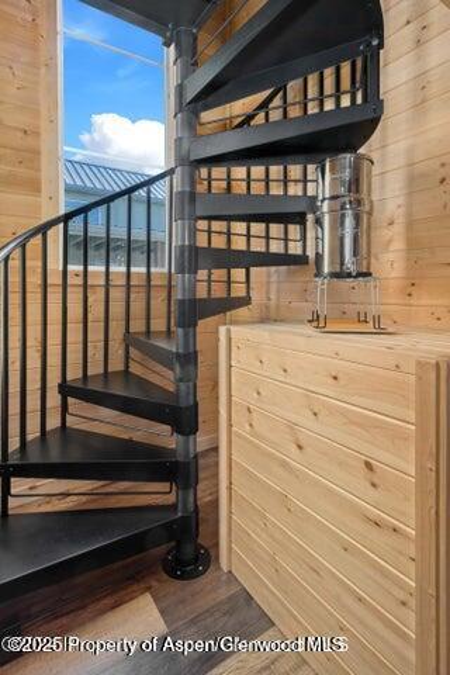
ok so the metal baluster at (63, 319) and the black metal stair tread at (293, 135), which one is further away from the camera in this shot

the metal baluster

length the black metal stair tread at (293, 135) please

2.2 ft

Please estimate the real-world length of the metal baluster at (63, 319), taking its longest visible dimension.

3.1 ft

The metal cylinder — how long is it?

1.4 ft

